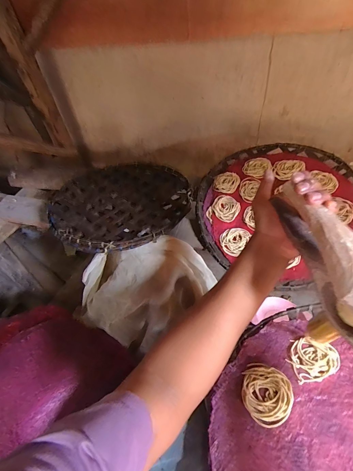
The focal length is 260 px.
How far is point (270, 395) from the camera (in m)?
0.34
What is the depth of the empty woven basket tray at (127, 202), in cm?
64.0
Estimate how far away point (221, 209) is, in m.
0.62
